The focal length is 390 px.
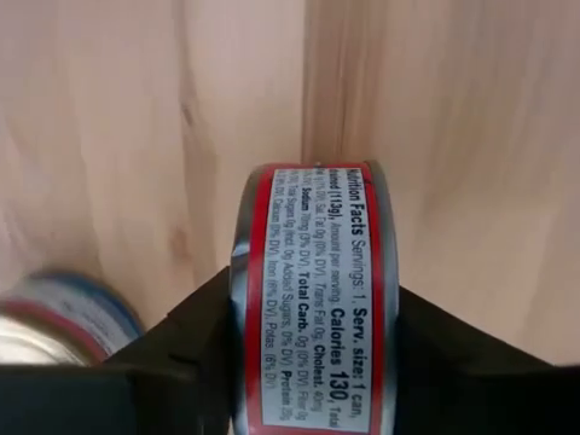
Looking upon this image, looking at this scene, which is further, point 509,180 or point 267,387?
point 509,180

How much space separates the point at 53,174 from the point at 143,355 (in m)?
0.137

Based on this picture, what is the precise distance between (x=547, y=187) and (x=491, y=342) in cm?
10.6

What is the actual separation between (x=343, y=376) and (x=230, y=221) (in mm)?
99

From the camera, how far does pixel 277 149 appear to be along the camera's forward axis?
5.90 inches

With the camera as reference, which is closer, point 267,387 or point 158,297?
point 267,387

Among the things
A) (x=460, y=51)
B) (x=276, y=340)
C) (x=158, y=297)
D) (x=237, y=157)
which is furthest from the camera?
(x=158, y=297)

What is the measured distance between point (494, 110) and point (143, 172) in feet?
0.437

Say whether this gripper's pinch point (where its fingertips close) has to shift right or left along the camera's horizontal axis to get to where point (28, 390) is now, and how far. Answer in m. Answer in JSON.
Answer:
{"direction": "left", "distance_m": 0.025}

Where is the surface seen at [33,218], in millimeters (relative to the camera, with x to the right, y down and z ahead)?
(-120, 0, 172)

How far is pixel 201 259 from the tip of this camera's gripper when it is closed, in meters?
0.075

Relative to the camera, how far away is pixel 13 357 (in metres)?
0.153

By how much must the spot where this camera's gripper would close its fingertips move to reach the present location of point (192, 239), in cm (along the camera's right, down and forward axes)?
(-4.4, -1.0, 5.9)

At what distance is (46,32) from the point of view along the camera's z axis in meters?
0.141

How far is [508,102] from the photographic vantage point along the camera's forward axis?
0.137 metres

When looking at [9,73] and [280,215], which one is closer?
[280,215]

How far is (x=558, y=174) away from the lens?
14.6 centimetres

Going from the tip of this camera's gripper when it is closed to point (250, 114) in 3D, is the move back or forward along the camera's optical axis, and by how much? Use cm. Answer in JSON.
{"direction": "forward", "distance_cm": 3.6}

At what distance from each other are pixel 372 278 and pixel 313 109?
0.271 ft

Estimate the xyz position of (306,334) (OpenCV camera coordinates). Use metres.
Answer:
(0.003, 0.023, 0.076)

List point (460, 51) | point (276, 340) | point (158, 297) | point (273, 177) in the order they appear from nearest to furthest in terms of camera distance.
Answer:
point (276, 340) < point (273, 177) < point (460, 51) < point (158, 297)

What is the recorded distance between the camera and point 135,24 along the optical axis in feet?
0.449

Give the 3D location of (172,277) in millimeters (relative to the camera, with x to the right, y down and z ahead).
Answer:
(-55, 28, 177)

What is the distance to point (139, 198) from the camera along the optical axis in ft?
0.536

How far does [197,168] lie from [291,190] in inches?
2.95

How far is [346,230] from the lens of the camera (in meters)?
0.084

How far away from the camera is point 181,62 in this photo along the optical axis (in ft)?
0.461
